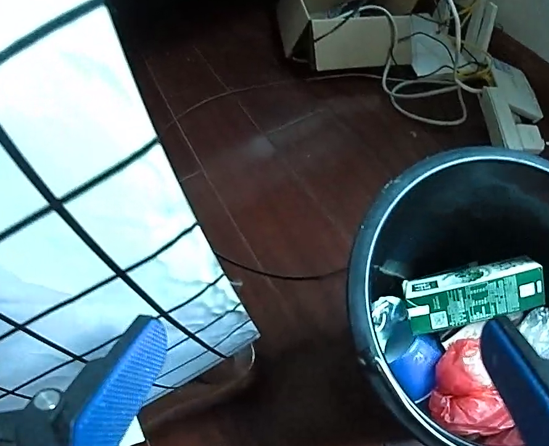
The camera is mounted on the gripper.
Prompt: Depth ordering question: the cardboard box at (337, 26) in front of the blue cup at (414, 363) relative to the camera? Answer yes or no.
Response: no

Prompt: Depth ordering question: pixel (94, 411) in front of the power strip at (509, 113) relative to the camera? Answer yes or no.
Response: yes

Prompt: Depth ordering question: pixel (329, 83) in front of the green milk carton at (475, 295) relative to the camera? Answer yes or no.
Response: no

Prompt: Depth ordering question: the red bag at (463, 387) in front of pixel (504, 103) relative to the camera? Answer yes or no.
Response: yes

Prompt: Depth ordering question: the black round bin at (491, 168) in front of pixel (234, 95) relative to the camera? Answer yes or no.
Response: yes

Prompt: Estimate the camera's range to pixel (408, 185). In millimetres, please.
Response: 250 mm

